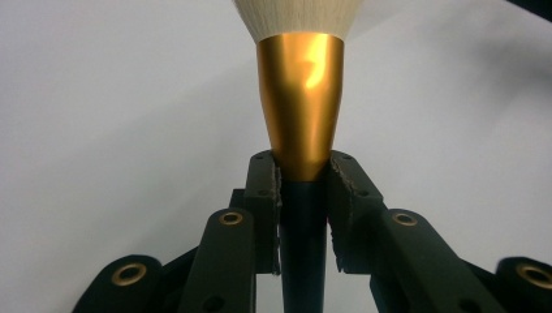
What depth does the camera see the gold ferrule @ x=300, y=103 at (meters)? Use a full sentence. From the viewpoint of this photo, the gold ferrule @ x=300, y=103 is 0.08 meters away.
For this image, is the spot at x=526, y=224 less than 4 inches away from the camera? No.
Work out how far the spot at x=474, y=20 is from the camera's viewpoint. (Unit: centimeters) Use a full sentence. From where the picture was taken, the spot at x=474, y=20 is about 39 centimeters away.
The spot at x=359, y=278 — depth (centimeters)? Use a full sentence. The spot at x=359, y=278 is at a depth of 18 centimeters.
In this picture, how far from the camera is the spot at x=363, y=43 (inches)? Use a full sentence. Measured from the camera, the spot at x=363, y=43 is 13 inches away.
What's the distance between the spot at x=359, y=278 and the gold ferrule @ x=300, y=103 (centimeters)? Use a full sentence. Measured point to point, the spot at x=359, y=278 and the gold ferrule @ x=300, y=103 are 15 centimeters apart.
